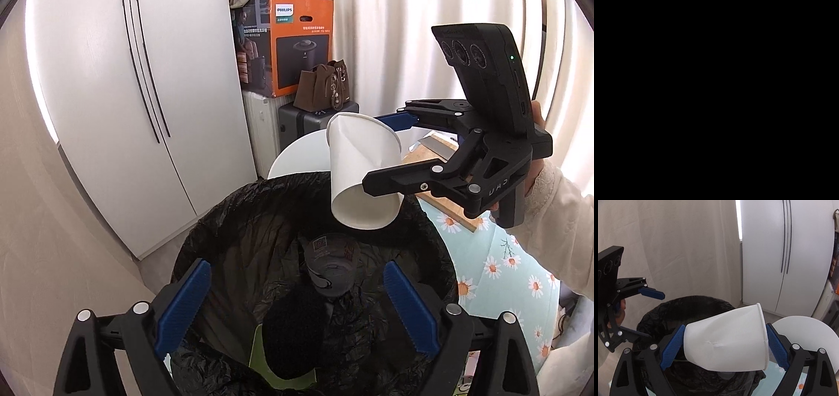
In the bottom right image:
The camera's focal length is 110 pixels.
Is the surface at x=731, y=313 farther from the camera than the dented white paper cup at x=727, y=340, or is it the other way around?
surface at x=731, y=313
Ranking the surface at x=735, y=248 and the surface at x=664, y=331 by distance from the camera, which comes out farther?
surface at x=735, y=248
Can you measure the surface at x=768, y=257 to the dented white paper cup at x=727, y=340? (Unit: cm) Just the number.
111.8
